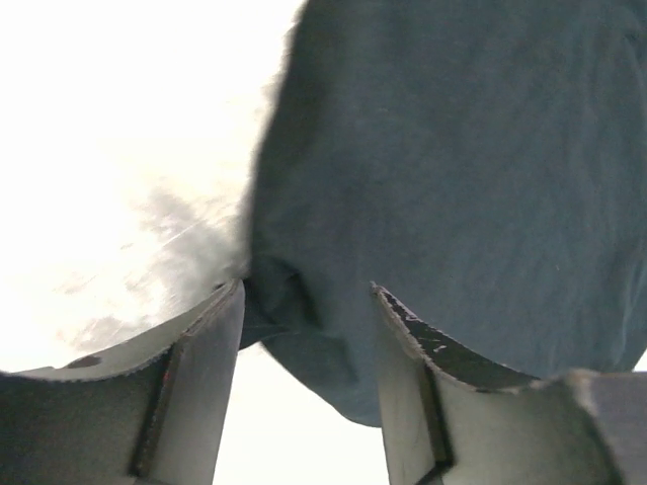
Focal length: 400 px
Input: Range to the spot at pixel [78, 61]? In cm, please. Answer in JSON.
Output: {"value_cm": 14.8}
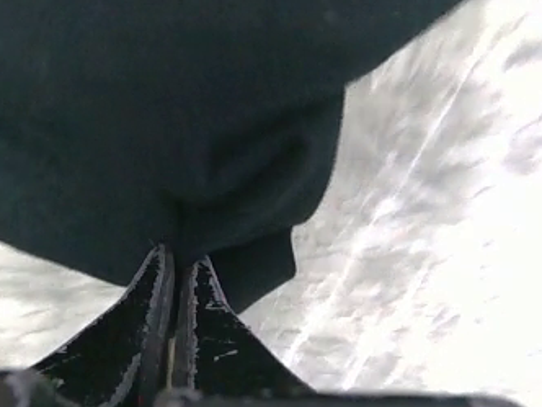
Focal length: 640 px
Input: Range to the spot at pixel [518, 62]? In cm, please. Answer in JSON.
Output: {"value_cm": 23.6}
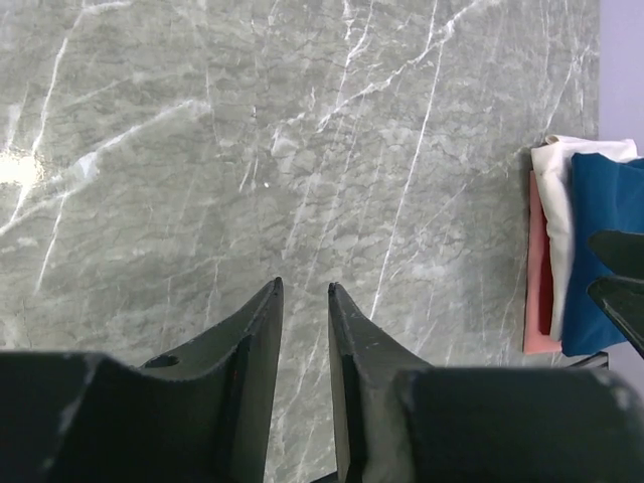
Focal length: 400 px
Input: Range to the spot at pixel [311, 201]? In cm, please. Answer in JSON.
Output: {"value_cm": 33.0}
